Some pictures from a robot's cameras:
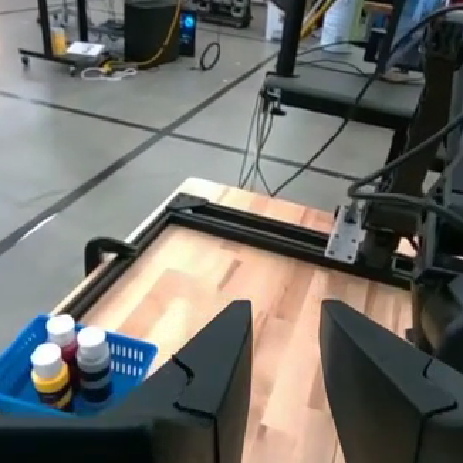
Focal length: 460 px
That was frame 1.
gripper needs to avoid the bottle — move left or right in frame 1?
Right.
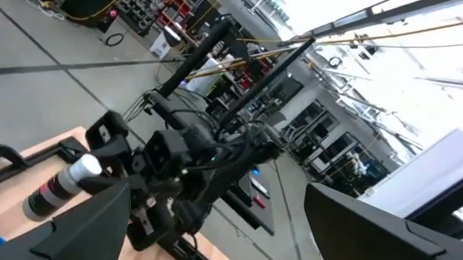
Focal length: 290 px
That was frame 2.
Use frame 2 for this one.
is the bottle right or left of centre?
Left.
